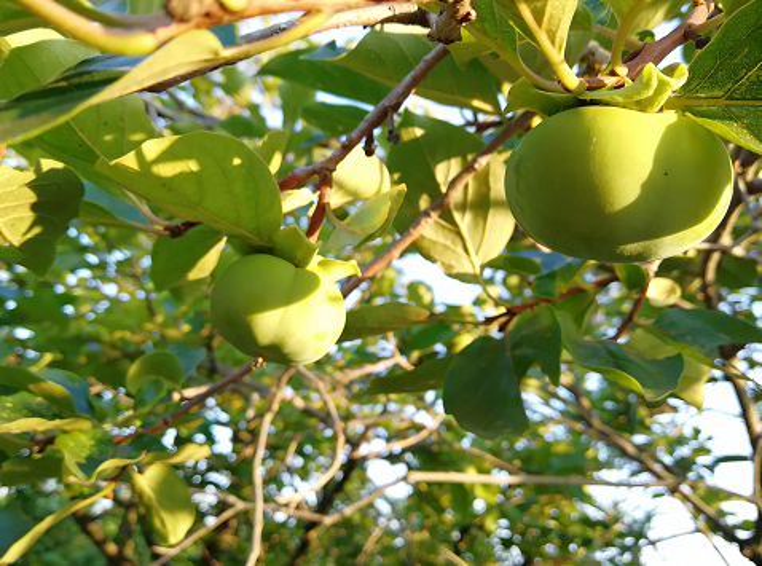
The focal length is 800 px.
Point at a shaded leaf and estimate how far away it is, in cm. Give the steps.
Location: (469, 206)
Endpoints: (413, 113), (480, 268)
Size in pixels = sqrt((480 - 413)^2 + (268 - 113)^2) = 169 px
Real size: about 8.1 cm
Distance from the camera = focal length * real size / size in pixels = 800 * 8.1 / 169 = 38.3 cm
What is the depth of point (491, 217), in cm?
39.3
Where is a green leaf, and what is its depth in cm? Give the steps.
Location: (204, 182)
Endpoints: (99, 161), (279, 208)
Size in pixels = sqrt((279 - 99)^2 + (208 - 161)^2) = 186 px
Real size: about 6.2 cm
Distance from the camera = focal length * real size / size in pixels = 800 * 6.2 / 186 = 26.7 cm
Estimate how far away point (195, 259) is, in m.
0.38
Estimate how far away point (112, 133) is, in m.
0.32
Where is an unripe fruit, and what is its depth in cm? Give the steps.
Location: (619, 184)
Endpoints: (506, 184), (730, 184)
Size in pixels = 730 - 506 = 224 px
Real size: about 6.3 cm
Distance from the camera = focal length * real size / size in pixels = 800 * 6.3 / 224 = 22.5 cm
